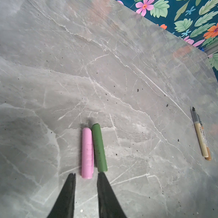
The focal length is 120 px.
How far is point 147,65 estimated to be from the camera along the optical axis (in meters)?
0.33

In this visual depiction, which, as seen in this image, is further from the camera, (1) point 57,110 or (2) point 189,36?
(2) point 189,36

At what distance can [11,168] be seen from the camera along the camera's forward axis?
10.8 cm

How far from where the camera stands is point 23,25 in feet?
0.51

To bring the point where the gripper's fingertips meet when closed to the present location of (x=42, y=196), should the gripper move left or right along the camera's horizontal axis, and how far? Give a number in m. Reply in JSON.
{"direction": "left", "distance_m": 0.053}

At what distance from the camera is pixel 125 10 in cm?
34.3

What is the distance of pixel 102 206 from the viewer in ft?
0.24

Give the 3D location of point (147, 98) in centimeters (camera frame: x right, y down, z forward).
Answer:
(7.9, -2.1, 28.4)

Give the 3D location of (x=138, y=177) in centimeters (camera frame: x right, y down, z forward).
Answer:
(4.5, 10.4, 20.7)

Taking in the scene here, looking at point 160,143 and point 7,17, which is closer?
point 7,17

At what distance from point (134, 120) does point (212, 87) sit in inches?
19.21

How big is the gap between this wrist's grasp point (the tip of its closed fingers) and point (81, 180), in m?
0.07

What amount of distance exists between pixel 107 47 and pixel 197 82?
0.39 m

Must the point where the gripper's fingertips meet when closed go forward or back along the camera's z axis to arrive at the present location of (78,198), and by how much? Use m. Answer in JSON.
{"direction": "back", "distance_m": 0.027}

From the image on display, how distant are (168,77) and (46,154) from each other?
36.0 cm

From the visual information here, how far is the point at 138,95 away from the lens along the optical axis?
26.8cm

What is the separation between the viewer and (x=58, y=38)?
186mm

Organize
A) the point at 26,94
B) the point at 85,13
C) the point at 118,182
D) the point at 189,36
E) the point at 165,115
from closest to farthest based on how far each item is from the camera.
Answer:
the point at 26,94
the point at 118,182
the point at 85,13
the point at 165,115
the point at 189,36

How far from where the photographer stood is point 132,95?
0.26 metres

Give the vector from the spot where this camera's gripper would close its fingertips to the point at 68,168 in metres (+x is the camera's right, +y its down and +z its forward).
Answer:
(-0.033, 0.017, 0.051)

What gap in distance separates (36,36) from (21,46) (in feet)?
0.10

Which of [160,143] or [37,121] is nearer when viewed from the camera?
[37,121]

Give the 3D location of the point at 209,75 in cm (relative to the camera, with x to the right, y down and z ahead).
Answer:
(40.3, -12.9, 58.7)

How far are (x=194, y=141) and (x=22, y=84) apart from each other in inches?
15.57

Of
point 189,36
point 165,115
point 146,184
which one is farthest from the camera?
point 189,36

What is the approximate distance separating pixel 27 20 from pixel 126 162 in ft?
0.83

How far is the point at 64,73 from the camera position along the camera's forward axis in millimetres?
175
